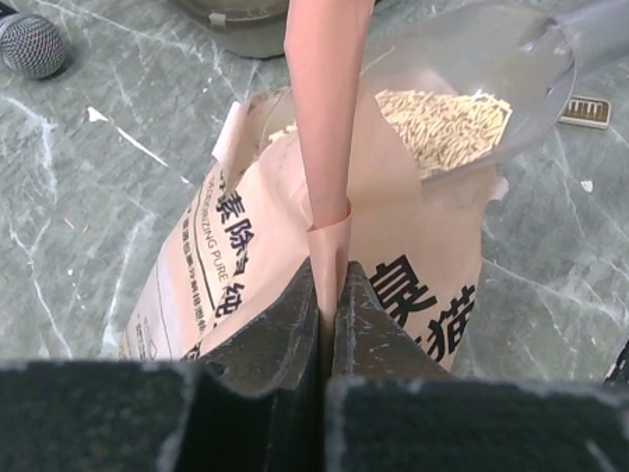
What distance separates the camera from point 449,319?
0.617 ft

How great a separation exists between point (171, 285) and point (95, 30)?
0.371m

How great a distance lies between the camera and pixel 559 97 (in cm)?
19.0

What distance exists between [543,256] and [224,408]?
35.1 cm

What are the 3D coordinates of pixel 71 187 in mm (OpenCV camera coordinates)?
(-183, -37, 428)

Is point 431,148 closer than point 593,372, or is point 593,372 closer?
point 431,148

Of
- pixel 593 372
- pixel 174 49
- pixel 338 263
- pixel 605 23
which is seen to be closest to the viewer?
pixel 338 263

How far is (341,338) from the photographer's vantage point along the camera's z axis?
93 millimetres

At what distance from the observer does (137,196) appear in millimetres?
417

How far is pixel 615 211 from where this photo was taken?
36.2 centimetres

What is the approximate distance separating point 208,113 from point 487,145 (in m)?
0.292

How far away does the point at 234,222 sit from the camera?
193 mm

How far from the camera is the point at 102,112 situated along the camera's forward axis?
1.494 feet

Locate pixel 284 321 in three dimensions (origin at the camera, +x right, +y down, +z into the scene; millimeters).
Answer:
(-5, 15, 99)

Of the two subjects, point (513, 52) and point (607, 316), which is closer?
point (513, 52)

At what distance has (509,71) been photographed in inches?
7.67

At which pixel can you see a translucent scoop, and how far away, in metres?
[474, 50], 0.202 metres

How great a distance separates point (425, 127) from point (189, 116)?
0.284 metres
